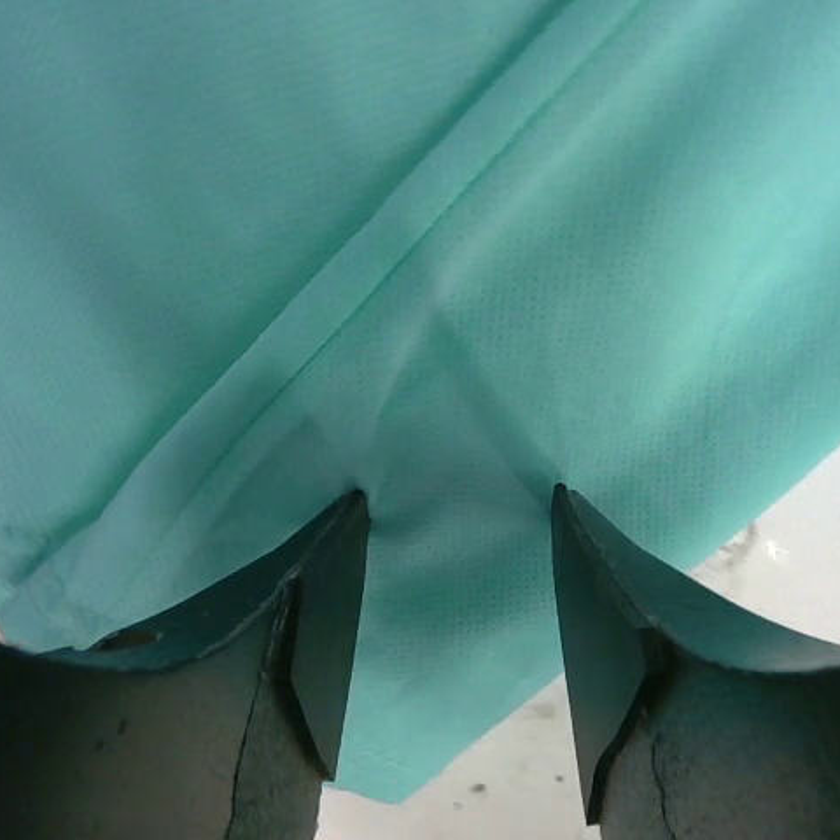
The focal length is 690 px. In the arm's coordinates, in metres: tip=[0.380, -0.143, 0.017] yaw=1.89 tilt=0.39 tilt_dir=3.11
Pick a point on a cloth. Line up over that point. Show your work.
Cloth: at (240, 261)
Going straight down, the gripper lands at: (452, 495)
Offset right in the picture ≈ -0.038 m
Offset up in the picture ≈ 0.053 m
Picture right, in the arm's axes = (cos(yaw), sin(yaw)) = (cos(1.89), sin(1.89)) = (-0.314, 0.949)
Picture up, in the arm's axes = (-sin(yaw), cos(yaw)) = (-0.949, -0.314)
Move = offset right × picture right + offset up × picture up = -0.038 × (-0.314, 0.949) + 0.053 × (-0.949, -0.314) = (-0.038, -0.053) m
Target = tip + move = (0.380, -0.143) + (-0.038, -0.053) = (0.342, -0.196) m
Distance to move = √((-0.038)² + (-0.053)²) = 0.065 m
Lined up before the move (within 0.02 m)? 0.065 ≥ 0.02, so no
